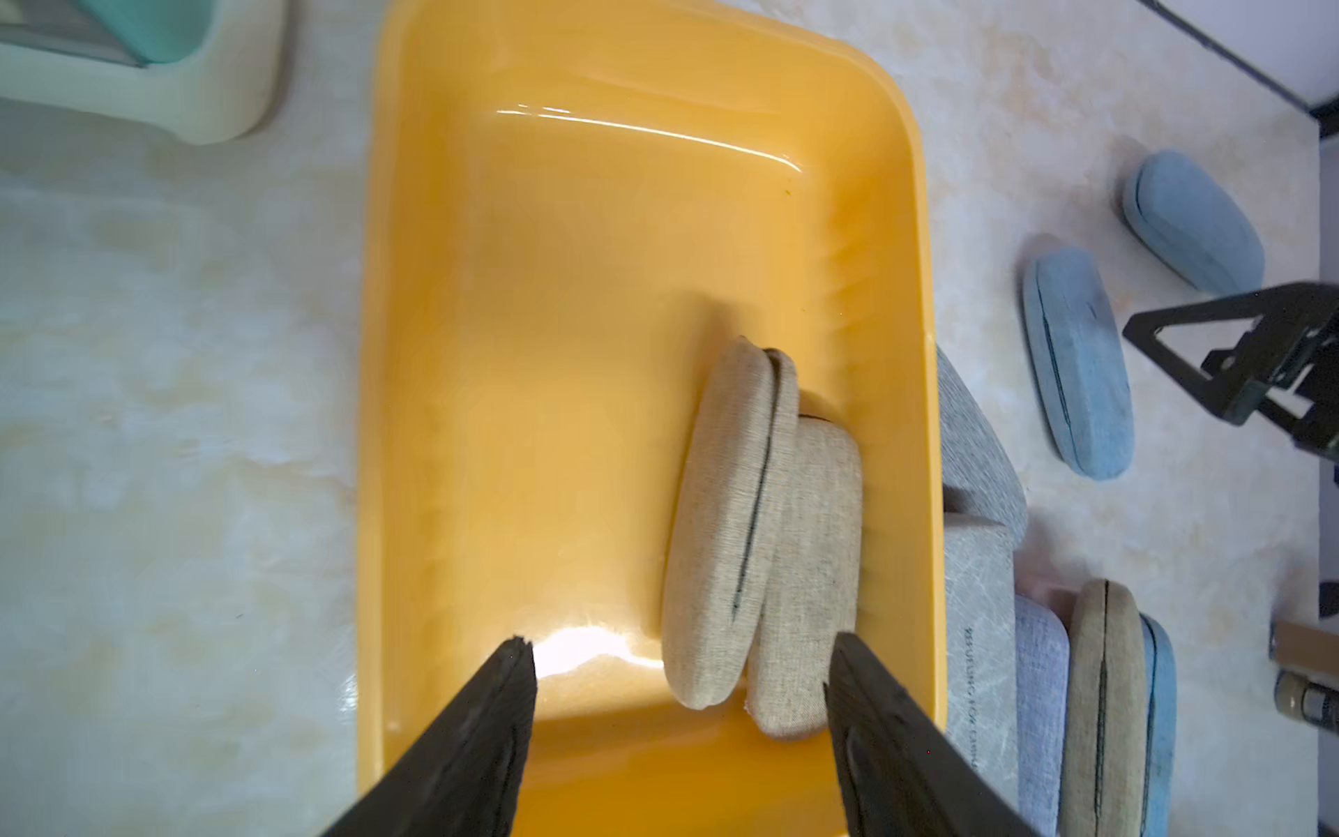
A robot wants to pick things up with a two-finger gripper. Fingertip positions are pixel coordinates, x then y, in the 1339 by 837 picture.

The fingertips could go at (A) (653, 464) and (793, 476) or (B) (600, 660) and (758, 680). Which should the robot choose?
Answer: A

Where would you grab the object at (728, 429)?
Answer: [[641, 490], [789, 527]]

